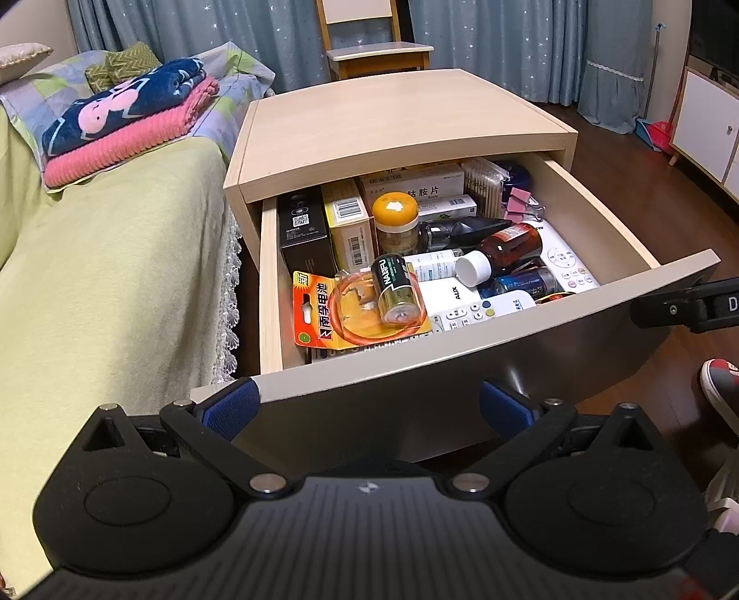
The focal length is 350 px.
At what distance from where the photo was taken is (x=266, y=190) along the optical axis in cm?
28.1

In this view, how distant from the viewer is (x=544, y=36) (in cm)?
121.3

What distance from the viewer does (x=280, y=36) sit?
1.100 m

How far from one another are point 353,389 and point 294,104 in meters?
0.431

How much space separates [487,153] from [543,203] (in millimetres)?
106

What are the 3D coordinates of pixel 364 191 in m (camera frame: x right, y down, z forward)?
(-0.001, -0.110, 0.319)

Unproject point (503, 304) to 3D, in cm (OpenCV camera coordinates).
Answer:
(11.1, -0.1, 25.9)

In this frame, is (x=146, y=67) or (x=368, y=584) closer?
(x=368, y=584)

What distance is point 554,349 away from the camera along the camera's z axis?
0.471ft

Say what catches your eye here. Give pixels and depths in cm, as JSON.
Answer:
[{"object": "nightstand", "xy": [393, 120], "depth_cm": 32.5}, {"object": "yellow-lidded jar", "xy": [395, 217], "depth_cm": 28.0}, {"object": "bed", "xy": [116, 277], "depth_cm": 31.4}, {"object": "battery pack", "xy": [360, 309], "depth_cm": 26.3}]

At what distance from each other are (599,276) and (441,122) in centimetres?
22.6

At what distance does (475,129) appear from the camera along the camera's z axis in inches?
11.67

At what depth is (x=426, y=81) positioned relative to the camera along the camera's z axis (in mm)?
438

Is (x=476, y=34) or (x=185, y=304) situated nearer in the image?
(x=185, y=304)

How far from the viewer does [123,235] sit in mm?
364

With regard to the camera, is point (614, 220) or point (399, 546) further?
point (614, 220)

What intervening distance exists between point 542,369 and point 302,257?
19.3 centimetres

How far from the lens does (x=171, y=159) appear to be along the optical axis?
0.523 metres
